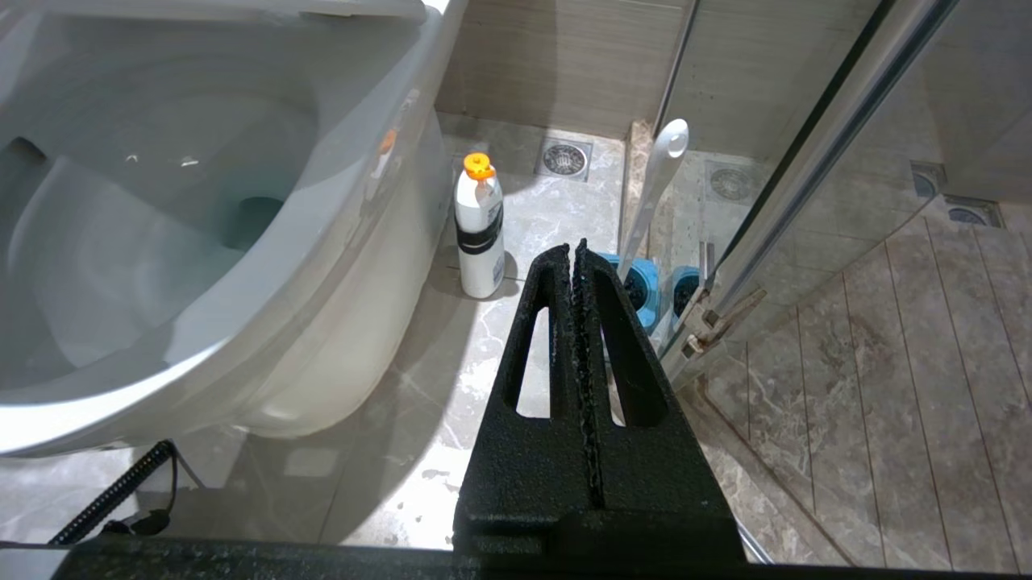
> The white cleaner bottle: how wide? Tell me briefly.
Maybe 0.059 m.
